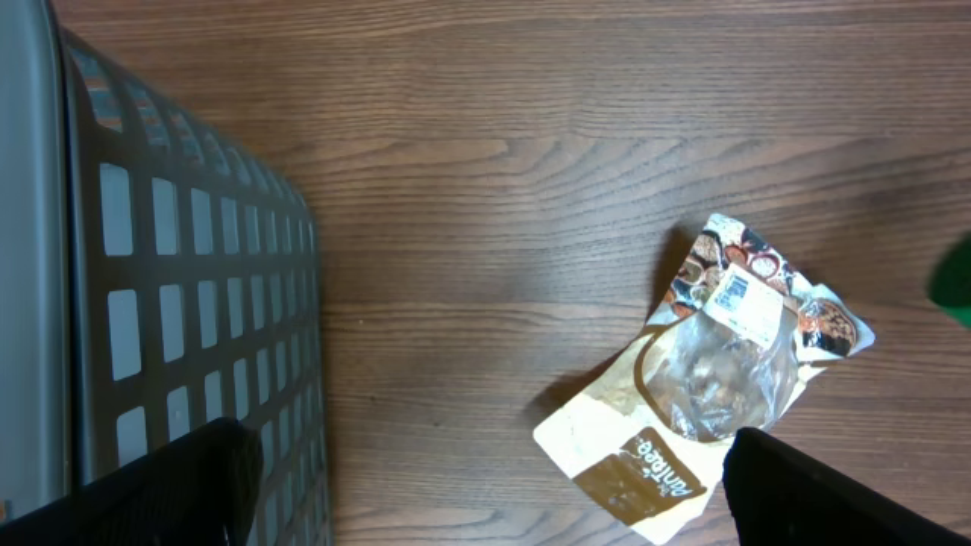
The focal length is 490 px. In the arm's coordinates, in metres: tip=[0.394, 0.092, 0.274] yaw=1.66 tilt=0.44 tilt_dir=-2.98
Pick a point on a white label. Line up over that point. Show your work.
White label: pixel (744, 304)
Spot straight below the gripper: (498, 312)
Error right in the picture ≈ 0.160 m
Error up in the picture ≈ 0.013 m
Picture right, in the arm's axes = (cos(yaw), sin(yaw)) = (cos(1.66), sin(1.66)) = (-0.089, 0.996)
Picture up, in the arm's axes = (-sin(yaw), cos(yaw)) = (-0.996, -0.089)
Move = error right · picture right + error up · picture up = 0.160 · (-0.089, 0.996) + 0.013 · (-0.996, -0.089) = (-0.027, 0.158) m
Goal = tip + move = (0.394, 0.092) + (-0.027, 0.158) = (0.367, 0.250) m
Length of the move = √((-0.027)² + 0.158²) = 0.160 m
Lined up before the move (within 0.02 m)? 0.160 ≥ 0.02, so no
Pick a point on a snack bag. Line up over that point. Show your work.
Snack bag: pixel (709, 376)
Spot straight below the gripper: (498, 312)
Error right in the picture ≈ 0.145 m
Error up in the picture ≈ -0.039 m
Picture right, in the arm's axes = (cos(yaw), sin(yaw)) = (cos(1.66), sin(1.66)) = (-0.089, 0.996)
Picture up, in the arm's axes = (-sin(yaw), cos(yaw)) = (-0.996, -0.089)
Move = error right · picture right + error up · picture up = 0.145 · (-0.089, 0.996) + (-0.039) · (-0.996, -0.089) = (0.026, 0.148) m
Goal = tip + move = (0.394, 0.092) + (0.026, 0.148) = (0.420, 0.240) m
Length of the move = √(0.026² + 0.148²) = 0.150 m
Lined up before the move (within 0.02 m)? 0.150 ≥ 0.02, so no
